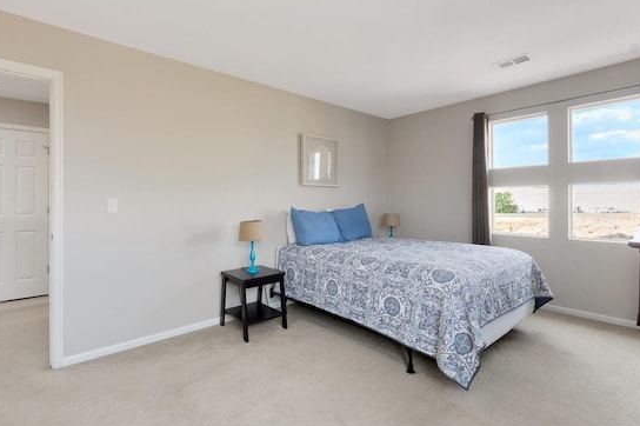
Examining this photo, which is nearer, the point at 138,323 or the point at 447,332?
the point at 447,332

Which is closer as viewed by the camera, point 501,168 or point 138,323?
point 138,323

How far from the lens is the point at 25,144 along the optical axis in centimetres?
375

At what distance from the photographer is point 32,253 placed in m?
3.85

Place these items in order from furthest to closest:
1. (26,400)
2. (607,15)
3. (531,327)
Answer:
(531,327)
(607,15)
(26,400)

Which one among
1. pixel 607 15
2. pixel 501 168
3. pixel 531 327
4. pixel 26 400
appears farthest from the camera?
pixel 501 168

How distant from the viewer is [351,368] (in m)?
2.41

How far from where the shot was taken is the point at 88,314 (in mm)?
2462

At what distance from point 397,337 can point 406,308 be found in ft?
0.77

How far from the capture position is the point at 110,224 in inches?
100

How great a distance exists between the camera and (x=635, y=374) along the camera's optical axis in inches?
93.5

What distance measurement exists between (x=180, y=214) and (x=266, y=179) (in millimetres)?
1041

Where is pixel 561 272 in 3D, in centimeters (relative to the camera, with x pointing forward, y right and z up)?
(366, 263, -64)

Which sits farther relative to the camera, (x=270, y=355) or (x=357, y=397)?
(x=270, y=355)

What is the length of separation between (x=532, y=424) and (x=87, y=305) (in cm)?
305

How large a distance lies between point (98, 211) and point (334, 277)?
205 centimetres

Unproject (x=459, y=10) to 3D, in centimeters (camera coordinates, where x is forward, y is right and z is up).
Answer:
(222, 96, 141)

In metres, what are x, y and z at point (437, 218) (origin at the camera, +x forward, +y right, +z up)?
(4.66, 1.65, -0.07)

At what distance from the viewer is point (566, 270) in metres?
3.63

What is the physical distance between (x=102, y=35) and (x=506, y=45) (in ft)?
10.9

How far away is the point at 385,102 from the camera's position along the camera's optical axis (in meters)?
4.35

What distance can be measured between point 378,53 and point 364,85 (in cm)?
80

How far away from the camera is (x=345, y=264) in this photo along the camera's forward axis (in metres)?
2.95
